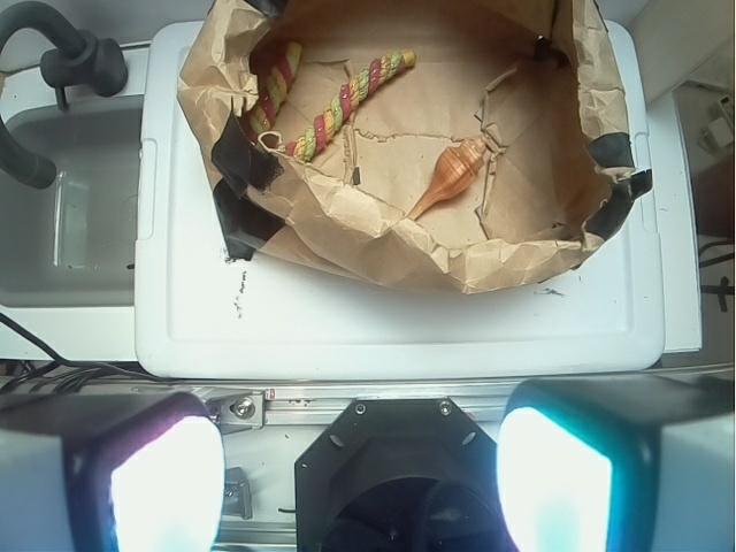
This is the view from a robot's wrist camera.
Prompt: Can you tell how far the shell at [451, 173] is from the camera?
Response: 27.8 cm or so.

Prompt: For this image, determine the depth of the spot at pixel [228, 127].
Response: That's 18.5 cm.

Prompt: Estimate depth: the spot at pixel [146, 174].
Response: Roughly 29.8 cm from the viewpoint.

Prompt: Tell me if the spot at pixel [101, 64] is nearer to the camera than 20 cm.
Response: nope

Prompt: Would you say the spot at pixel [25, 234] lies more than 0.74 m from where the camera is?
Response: nope

